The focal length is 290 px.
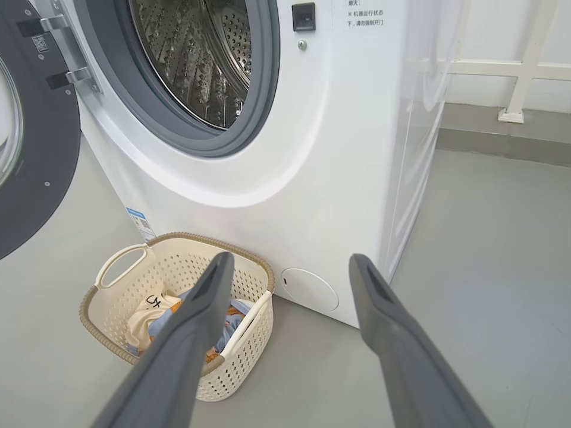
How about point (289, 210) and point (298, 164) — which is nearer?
point (298, 164)

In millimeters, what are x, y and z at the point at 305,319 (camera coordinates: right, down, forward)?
(36, 190, 526)

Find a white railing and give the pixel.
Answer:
[526, 65]

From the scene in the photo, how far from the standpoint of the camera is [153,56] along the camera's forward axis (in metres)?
0.481

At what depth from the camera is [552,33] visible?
768 mm

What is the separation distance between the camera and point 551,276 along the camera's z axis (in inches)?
20.92

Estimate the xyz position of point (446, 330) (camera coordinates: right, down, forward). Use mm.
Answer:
(264, 192, 478)

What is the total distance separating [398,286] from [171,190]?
1.491 ft

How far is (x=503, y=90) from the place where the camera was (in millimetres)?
903

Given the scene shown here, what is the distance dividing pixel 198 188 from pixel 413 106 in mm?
344

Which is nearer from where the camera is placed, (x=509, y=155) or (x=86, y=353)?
(x=86, y=353)

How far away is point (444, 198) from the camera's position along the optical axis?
2.459 feet

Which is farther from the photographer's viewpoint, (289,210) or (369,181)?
(289,210)

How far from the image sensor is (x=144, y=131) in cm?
47.8

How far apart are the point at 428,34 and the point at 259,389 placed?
498 mm

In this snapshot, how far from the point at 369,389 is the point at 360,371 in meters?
0.027

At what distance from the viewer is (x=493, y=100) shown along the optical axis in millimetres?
941

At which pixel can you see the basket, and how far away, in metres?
(187, 238), 0.547 metres

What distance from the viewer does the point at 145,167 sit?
513mm
